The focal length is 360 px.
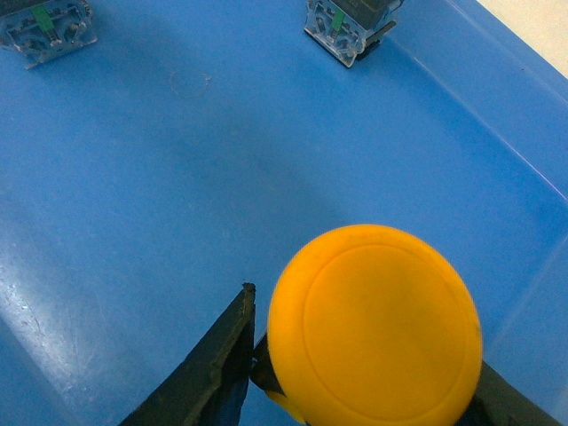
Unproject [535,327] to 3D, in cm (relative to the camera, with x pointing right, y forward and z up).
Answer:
(10.1, 14.4, -4.3)

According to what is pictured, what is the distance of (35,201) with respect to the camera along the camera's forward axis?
129 millimetres

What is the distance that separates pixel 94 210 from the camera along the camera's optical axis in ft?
0.43

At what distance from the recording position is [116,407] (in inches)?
4.43

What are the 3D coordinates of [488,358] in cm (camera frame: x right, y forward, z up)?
(7.8, 13.7, -5.3)

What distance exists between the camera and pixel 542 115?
0.17 metres

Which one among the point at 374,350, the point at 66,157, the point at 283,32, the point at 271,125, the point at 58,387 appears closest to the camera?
the point at 374,350

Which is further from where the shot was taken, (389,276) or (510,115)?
(510,115)

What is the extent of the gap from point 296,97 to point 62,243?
0.12m

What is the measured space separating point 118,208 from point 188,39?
3.54 inches

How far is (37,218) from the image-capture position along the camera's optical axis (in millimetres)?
127

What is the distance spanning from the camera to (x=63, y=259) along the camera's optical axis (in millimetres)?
124

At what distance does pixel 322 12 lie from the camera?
165 millimetres

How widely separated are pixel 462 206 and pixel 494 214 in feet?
0.06

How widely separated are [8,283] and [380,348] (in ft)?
0.41

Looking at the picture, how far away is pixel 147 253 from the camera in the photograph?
0.13m

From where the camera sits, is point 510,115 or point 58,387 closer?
point 58,387
